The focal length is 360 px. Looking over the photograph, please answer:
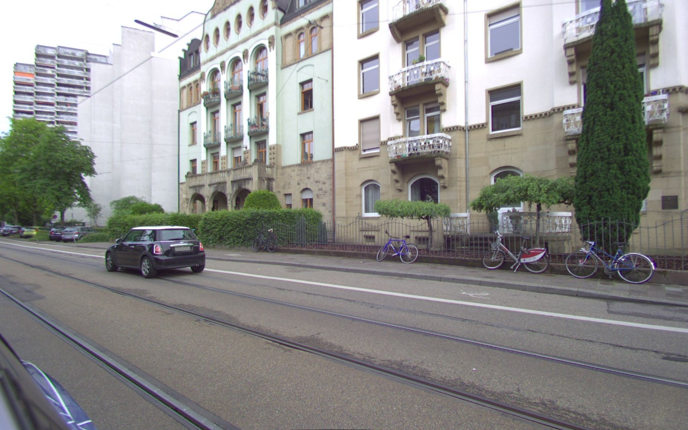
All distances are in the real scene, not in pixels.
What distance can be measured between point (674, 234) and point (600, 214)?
5477mm

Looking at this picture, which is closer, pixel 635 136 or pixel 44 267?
pixel 635 136

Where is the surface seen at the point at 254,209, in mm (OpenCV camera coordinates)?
(-4398, -235, 18798)

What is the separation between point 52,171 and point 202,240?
39.4 m

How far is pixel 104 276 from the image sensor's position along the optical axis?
33.0 ft

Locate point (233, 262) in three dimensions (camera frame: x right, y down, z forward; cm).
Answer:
(-411, 184, 1392)

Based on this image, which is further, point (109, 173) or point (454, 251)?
point (109, 173)

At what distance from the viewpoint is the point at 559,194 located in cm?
1020

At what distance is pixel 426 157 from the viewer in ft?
56.2

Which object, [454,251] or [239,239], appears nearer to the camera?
[454,251]

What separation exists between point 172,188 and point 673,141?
135 feet

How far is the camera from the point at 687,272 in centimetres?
786

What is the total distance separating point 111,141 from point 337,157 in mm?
48760

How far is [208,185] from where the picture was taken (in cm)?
2782

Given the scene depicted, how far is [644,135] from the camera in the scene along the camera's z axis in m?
8.98

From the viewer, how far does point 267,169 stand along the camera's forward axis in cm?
2472

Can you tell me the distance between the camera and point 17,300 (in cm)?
688

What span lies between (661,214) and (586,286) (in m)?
7.58

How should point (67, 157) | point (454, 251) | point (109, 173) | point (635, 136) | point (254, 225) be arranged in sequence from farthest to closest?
point (109, 173)
point (67, 157)
point (254, 225)
point (454, 251)
point (635, 136)

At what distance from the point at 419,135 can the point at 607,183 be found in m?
8.94

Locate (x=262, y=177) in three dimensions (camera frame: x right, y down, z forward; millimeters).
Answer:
(-5156, -2354, 24234)

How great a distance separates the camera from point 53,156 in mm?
37733

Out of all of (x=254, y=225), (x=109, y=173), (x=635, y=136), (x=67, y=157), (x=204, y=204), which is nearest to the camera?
(x=635, y=136)
